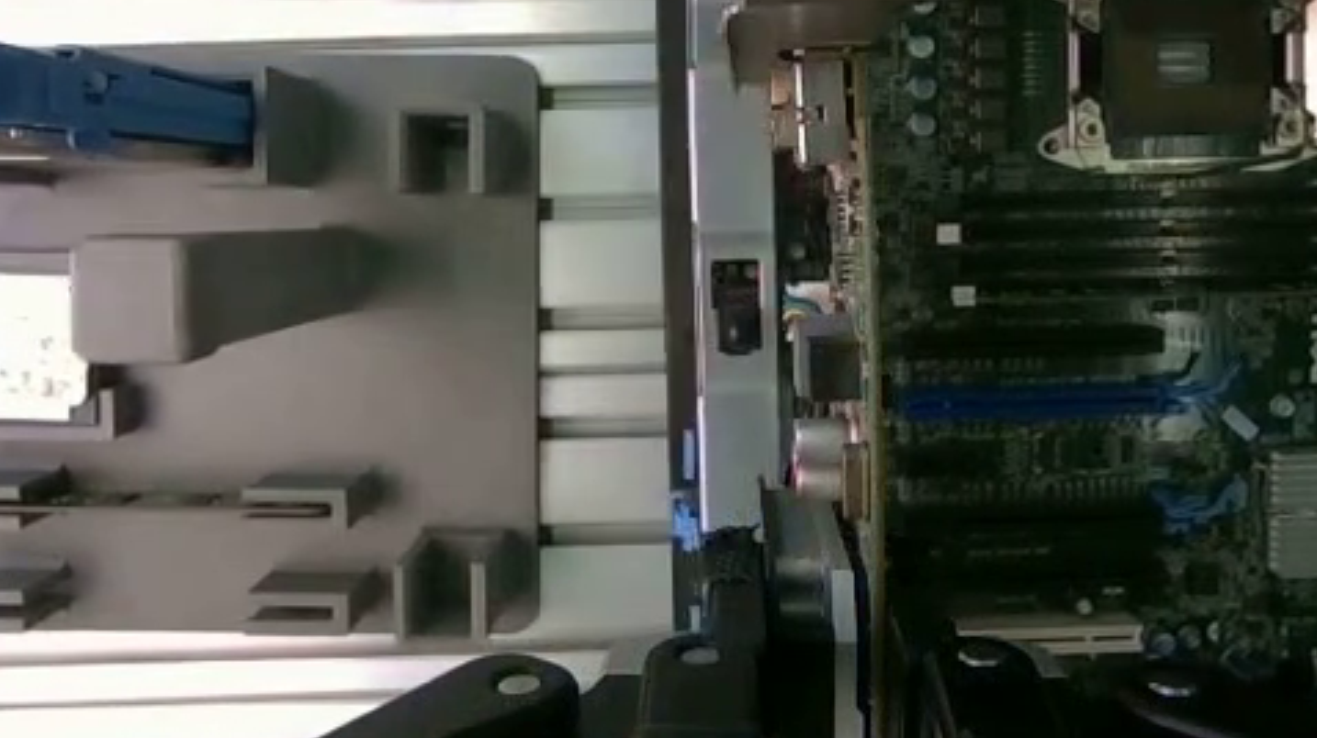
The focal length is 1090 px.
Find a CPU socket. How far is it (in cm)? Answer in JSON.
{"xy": [1186, 42], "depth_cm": 36.8}
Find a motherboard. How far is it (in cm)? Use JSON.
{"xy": [1221, 194], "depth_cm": 37.1}
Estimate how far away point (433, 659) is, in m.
0.400
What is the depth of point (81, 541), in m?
0.386
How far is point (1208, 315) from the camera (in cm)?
37.5
